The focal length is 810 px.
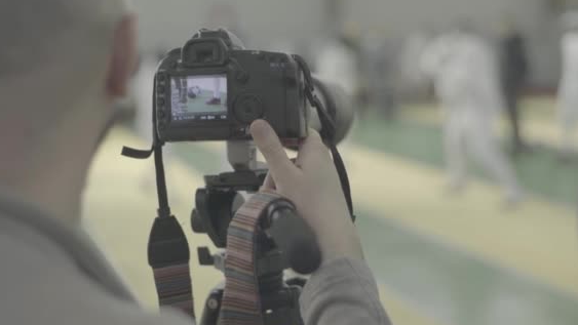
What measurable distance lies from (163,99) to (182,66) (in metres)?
0.06

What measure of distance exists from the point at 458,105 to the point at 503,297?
2956 millimetres

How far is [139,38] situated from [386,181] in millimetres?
7414

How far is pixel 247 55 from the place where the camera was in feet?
3.66

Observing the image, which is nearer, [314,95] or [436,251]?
[314,95]

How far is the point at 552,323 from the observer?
4.01m

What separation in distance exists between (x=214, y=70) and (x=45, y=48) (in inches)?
19.9

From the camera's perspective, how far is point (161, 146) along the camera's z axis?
3.77 ft

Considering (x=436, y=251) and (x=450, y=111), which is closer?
(x=436, y=251)

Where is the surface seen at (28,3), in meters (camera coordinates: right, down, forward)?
(-0.19, -0.11, 0.58)

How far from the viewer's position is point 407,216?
6408 millimetres

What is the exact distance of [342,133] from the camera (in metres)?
1.29

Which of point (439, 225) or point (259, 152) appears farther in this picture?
point (439, 225)

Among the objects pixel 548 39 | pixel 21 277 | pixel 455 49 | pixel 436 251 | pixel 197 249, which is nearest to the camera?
pixel 21 277

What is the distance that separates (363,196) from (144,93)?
3.07 m

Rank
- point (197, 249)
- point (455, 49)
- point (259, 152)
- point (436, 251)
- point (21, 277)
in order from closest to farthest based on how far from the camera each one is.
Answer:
point (21, 277) → point (259, 152) → point (197, 249) → point (436, 251) → point (455, 49)

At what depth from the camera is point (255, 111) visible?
43.1 inches

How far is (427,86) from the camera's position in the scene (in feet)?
59.4

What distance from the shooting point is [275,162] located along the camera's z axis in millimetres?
951

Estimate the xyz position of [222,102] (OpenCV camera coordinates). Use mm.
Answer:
(-91, -83, 1100)

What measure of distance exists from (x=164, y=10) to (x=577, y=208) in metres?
9.97

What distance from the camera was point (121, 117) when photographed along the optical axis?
0.75 m

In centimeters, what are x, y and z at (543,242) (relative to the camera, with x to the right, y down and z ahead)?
(174, 55, 551)
